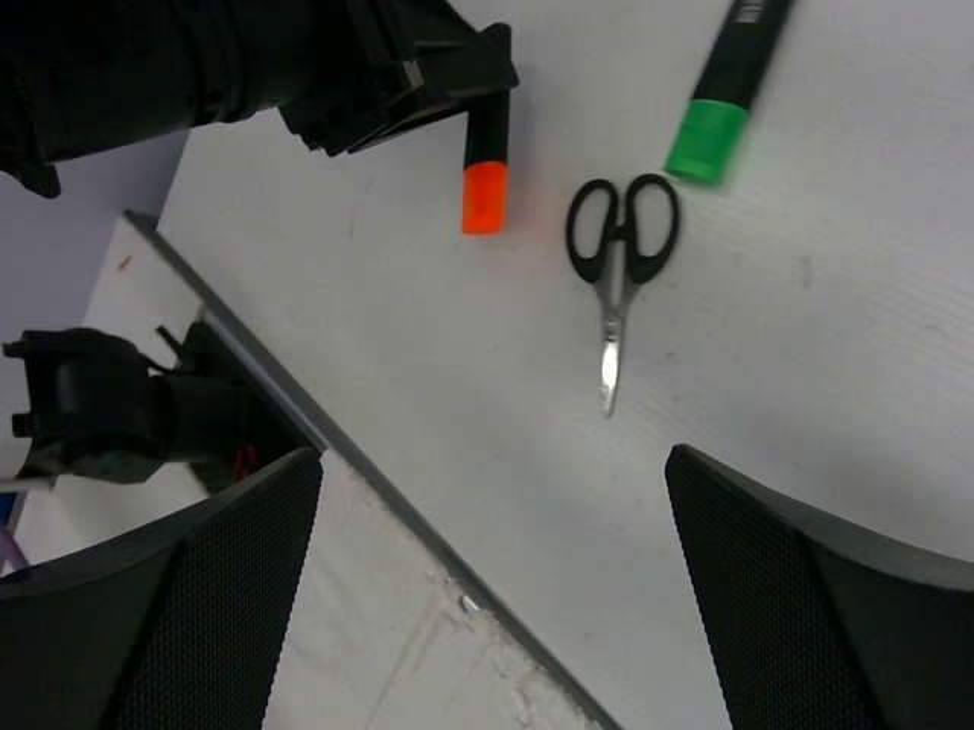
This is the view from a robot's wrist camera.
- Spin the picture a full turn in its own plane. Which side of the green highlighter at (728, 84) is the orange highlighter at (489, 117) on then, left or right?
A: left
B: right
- A: left
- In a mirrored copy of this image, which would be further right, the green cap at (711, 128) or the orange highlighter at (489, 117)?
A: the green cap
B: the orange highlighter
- B: the orange highlighter
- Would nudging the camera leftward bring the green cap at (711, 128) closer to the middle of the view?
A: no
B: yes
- A: no
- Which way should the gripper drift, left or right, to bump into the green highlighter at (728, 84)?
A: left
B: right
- B: right
